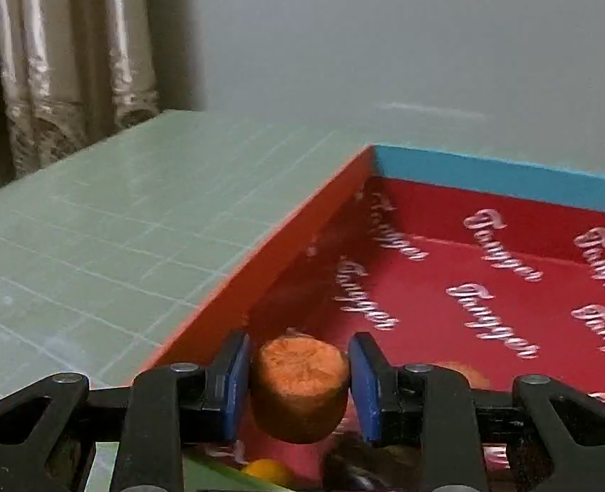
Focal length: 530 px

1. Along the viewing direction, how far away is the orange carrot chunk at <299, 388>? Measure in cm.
13.0 centimeters or so.
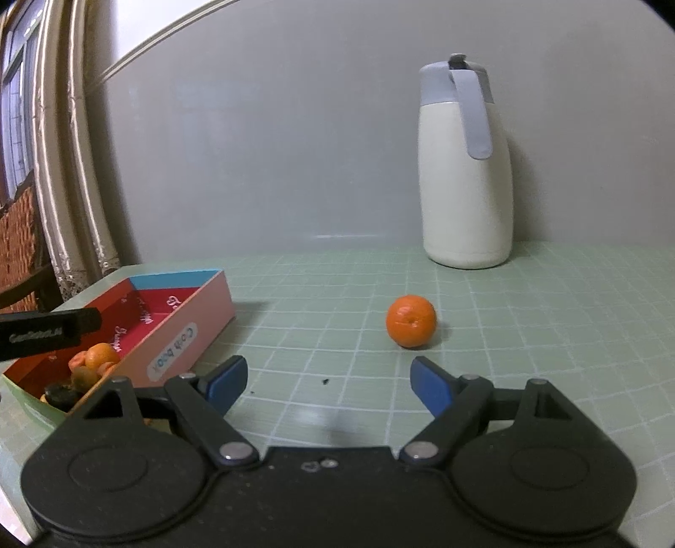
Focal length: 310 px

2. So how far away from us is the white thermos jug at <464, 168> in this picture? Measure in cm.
Maybe 31.7 centimeters.
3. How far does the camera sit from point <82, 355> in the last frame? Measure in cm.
Around 25.5 centimeters.
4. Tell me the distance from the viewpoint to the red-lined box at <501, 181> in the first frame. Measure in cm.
28.9 centimeters or so.
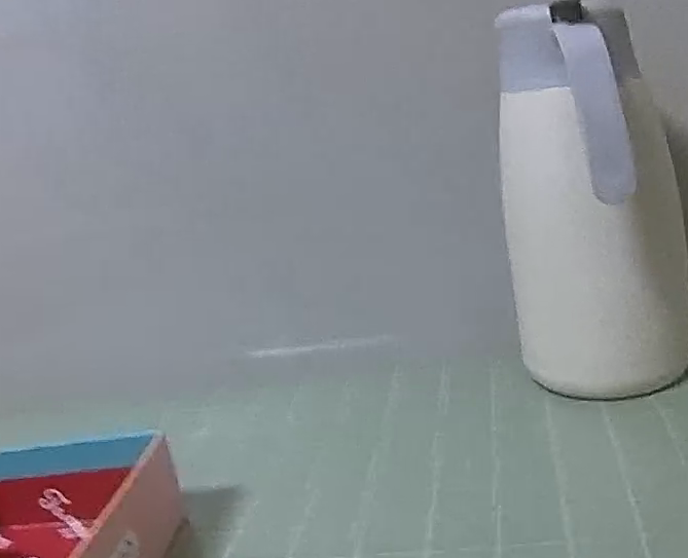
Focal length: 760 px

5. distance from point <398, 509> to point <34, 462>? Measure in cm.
Around 23.4 centimeters.
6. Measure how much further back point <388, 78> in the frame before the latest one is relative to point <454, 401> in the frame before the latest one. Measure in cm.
I'd say 33.0 centimeters.
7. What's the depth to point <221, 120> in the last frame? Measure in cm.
It's about 64.8 centimeters away.
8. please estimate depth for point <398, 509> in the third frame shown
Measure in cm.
The camera is 41.2 centimeters from point <398, 509> in the third frame shown.
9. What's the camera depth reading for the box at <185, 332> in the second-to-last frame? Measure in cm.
The box at <185, 332> in the second-to-last frame sits about 25.8 centimeters away.
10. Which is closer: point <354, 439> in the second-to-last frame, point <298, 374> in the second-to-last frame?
I'd say point <354, 439> in the second-to-last frame.
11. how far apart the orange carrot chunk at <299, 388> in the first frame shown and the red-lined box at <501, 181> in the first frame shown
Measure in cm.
I get 20.8 centimeters.
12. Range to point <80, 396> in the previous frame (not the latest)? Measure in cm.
Roughly 19.2 centimeters from the viewpoint.
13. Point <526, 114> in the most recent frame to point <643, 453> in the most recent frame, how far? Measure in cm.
Just about 22.3 centimeters.
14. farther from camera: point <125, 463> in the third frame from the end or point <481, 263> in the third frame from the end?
I'd go with point <481, 263> in the third frame from the end.
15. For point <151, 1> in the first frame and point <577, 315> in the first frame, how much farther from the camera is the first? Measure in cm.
It's 41.2 centimeters deeper.
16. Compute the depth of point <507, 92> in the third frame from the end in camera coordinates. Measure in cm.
Approximately 50.0 centimeters.
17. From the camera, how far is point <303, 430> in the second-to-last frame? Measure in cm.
Point <303, 430> in the second-to-last frame sits about 19.0 centimeters away.
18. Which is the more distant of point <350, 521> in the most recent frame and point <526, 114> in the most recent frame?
Farther: point <526, 114> in the most recent frame
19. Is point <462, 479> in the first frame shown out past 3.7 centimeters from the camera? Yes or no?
Yes
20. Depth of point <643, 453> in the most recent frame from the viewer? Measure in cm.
Approximately 42.2 centimeters.
